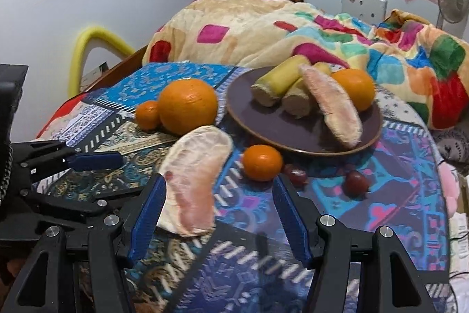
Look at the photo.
Q1. Sorting the image centre and the pink peeled pomelo wedge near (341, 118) by x ascending, which comes first, the object or the centre?
A1. the centre

Q2. For the pink peeled pomelo wedge to come early in a sideways sweep across the picture, which side should the sweep start on, right or left?
A2. right

Q3. If the camera swivels sideways, in which direction, left or right, is the dark round plate near (307, 135) lost before it is ever centred?
A3. left

